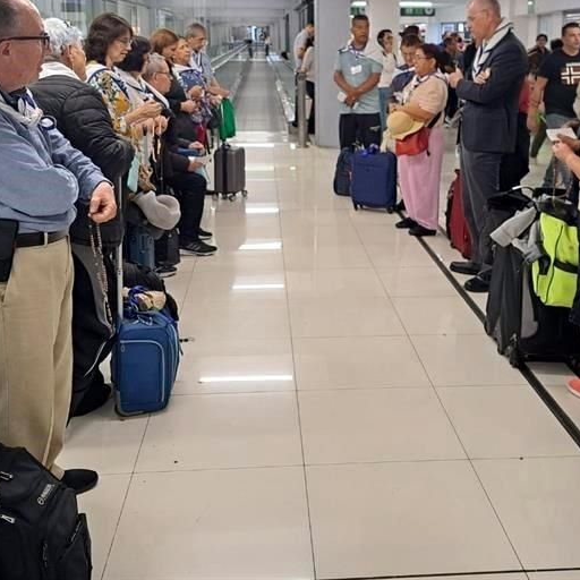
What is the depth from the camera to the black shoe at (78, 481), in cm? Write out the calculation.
Edge pixels: (62, 480), (98, 480)
True size parallel to the image plane ≈ 12.2 cm
Size in pixels = 98 − 62 = 36 px
Focal length ≈ 800 px
Depth = focal length × true size ÷ size in pixels = 800 × 12.2 ÷ 36 = 271.1 cm
